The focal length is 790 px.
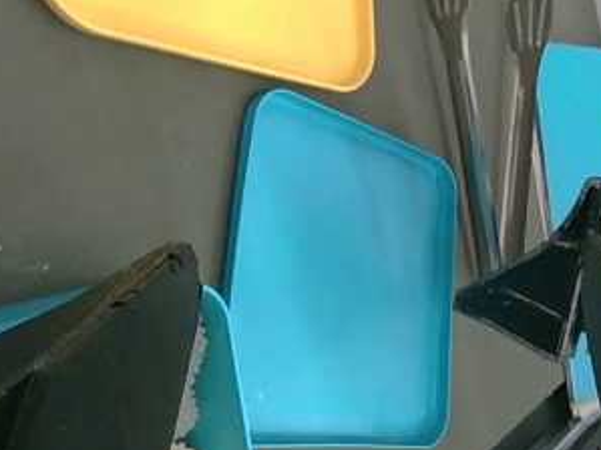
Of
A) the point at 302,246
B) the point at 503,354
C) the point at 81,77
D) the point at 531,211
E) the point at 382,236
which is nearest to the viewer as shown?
the point at 81,77

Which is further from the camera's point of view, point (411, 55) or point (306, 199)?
point (411, 55)

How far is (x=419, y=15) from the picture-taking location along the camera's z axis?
53.7 centimetres

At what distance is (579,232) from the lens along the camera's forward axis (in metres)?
0.407

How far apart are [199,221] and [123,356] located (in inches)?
10.90

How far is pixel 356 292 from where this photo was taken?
467 mm

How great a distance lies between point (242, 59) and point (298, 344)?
15.5 centimetres

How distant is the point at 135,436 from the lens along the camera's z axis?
0.118 meters

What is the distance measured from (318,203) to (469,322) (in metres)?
0.168

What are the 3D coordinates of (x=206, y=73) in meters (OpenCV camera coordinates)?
(-0.047, -0.077, 0.398)

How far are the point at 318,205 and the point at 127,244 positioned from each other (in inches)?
4.97

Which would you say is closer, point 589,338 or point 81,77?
point 589,338

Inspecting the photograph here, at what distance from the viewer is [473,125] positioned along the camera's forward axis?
21.66 inches

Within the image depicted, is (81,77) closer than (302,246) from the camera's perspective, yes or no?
Yes

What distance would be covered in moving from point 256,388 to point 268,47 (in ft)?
0.591

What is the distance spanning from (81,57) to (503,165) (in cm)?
36.1

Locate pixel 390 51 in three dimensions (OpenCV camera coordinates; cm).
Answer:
(6.0, -11.5, 51.0)

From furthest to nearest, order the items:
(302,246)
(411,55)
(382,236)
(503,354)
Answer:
1. (503,354)
2. (411,55)
3. (382,236)
4. (302,246)

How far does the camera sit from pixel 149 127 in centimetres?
37.2

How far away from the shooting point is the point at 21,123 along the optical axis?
0.329 m

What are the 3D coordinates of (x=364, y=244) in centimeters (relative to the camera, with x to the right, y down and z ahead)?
(3.9, 1.1, 47.5)

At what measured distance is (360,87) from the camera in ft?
1.586

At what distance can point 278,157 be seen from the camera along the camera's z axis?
1.411 ft
